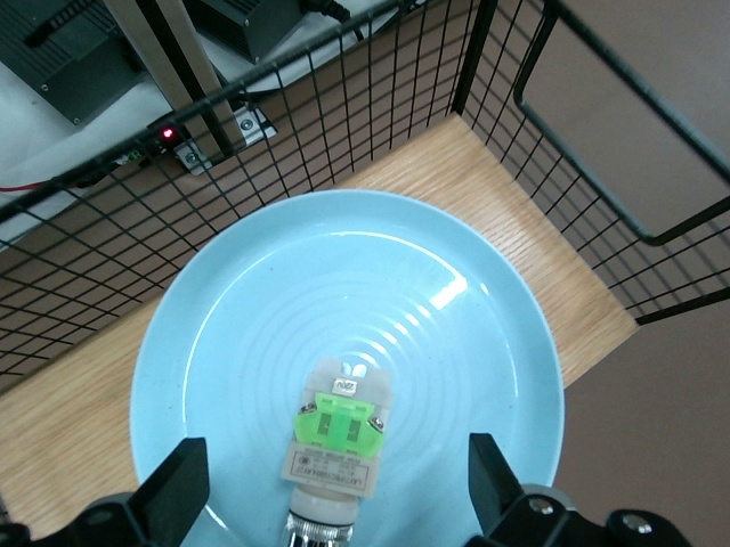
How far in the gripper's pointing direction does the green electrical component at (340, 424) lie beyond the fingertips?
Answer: 10 millimetres
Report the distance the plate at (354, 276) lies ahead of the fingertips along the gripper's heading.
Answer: 65 millimetres
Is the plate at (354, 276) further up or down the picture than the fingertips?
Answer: up
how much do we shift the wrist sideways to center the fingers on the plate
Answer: 3 millimetres right
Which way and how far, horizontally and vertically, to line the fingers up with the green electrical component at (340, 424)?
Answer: 1 millimetre left, then 4 millimetres up
